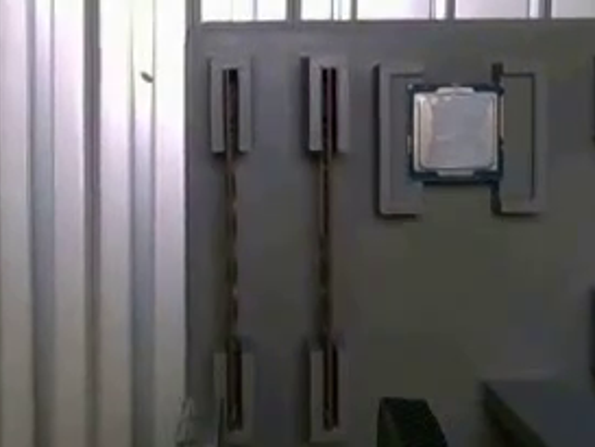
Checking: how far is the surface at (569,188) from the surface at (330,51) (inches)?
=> Between the surface at (569,188) and the surface at (330,51), the distance is 4.3 inches.
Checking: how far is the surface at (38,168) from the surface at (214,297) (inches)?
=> Between the surface at (38,168) and the surface at (214,297), the distance is 3.4 inches.
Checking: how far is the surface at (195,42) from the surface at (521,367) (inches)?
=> Between the surface at (195,42) and the surface at (521,367), the distance is 7.2 inches.
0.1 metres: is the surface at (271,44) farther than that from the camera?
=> Yes.
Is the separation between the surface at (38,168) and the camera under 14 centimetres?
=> No.
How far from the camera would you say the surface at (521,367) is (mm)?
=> The surface at (521,367) is at a depth of 357 millimetres.
